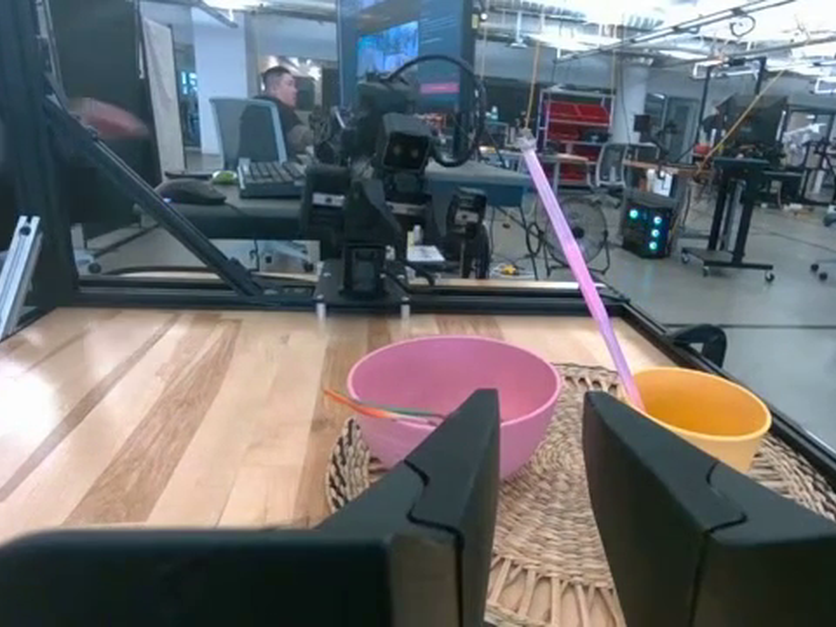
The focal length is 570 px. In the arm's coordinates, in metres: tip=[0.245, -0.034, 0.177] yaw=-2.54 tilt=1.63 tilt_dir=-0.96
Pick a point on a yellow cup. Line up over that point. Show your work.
Yellow cup: pixel (694, 401)
Spot straight below the gripper: below the picture
Gap right in the picture ~ 0.125 m
Gap up in the picture ~ 0.220 m
Picture right, in the arm's axes = (cos(yaw), sin(yaw)) = (cos(-2.54), sin(-2.54)) = (-0.824, -0.566)
Picture up, in the arm's axes = (-sin(yaw), cos(yaw)) = (0.566, -0.824)
Move = gap right * picture right + gap up * picture up = 0.125 * (-0.824, -0.566) + 0.220 * (0.566, -0.824) = (0.022, -0.252) m
New position = tip + move = (0.245, -0.034) + (0.022, -0.252) = (0.267, -0.286) m
Distance to move = sqrt(0.022**2 + (-0.252)**2) = 0.253 m
Lined up before moving (within 0.02 m)? 0.253 >= 0.02, so no
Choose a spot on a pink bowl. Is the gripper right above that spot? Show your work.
Pink bowl: pixel (424, 373)
Spot straight below the gripper: below the picture
Gap right in the picture ~ -0.052 m
Gap up in the picture ~ 0.328 m
Picture right, in the arm's axes = (cos(yaw), sin(yaw)) = (cos(-2.54), sin(-2.54)) = (-0.824, -0.566)
Picture up, in the arm's axes = (-sin(yaw), cos(yaw)) = (0.566, -0.824)
Move = gap right * picture right + gap up * picture up = -0.052 * (-0.824, -0.566) + 0.328 * (0.566, -0.824) = (0.228, -0.241) m
New position = tip + move = (0.245, -0.034) + (0.228, -0.241) = (0.473, -0.275) m
Distance to move = sqrt(0.228**2 + (-0.241)**2) = 0.332 m
Lined up (within 0.02 m)? 0.332 >= 0.02, so no
